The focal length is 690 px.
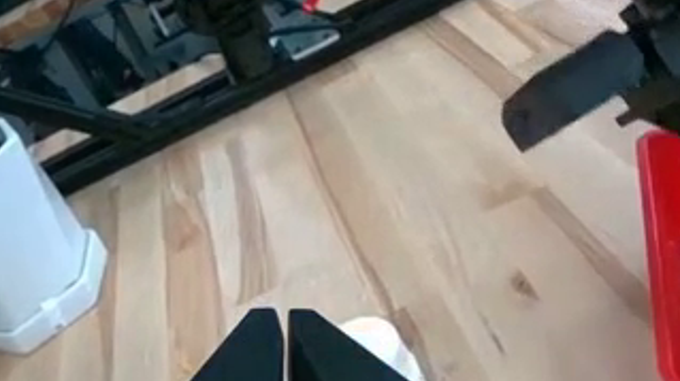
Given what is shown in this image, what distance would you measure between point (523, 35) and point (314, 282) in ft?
0.960

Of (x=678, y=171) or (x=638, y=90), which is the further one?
(x=678, y=171)

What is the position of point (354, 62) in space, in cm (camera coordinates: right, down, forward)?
(1.1, -12.2, 68.5)

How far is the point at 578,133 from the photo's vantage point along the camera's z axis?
48.1 cm

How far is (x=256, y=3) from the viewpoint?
0.669 meters

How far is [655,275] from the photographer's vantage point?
0.300m

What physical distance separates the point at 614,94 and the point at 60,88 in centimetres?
168.0

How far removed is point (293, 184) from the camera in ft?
1.828

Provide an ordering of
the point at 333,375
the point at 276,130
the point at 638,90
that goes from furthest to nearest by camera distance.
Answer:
the point at 276,130, the point at 638,90, the point at 333,375

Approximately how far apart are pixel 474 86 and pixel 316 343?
504mm

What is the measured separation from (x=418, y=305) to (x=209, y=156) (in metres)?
0.308

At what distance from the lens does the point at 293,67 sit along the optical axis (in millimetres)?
696

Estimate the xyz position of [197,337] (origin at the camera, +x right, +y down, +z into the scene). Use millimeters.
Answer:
(-96, 98, 453)

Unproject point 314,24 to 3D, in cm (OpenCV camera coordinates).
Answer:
(-2.9, -16.8, 71.8)

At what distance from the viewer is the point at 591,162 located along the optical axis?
454mm

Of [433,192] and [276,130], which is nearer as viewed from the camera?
[433,192]

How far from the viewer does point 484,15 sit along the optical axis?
66.1cm

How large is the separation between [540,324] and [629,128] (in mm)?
164

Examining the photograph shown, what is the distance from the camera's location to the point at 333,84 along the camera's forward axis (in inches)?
26.38

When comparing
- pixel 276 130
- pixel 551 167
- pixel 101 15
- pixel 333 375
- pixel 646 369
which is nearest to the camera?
pixel 333 375

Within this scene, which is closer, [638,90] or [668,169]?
[638,90]

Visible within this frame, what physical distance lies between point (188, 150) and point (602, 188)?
39.1 cm

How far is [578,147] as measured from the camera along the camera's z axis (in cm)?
46.9
